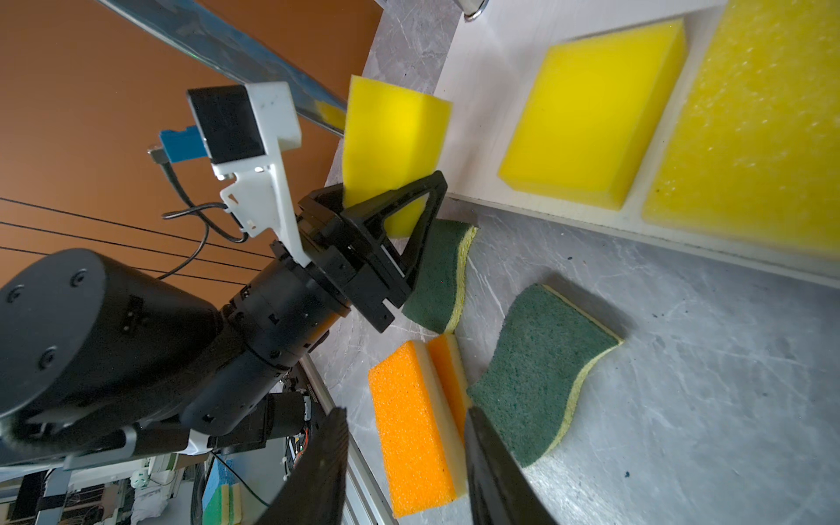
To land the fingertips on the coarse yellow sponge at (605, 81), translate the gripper 11.0cm right, 9.4cm up and 12.2cm forward.
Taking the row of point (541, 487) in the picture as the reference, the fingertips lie above it.
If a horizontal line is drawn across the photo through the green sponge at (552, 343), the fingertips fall below it.
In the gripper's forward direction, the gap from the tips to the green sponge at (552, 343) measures 10.3cm.
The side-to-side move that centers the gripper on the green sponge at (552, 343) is 10.7cm right.
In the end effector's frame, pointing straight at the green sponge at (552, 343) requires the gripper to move down.
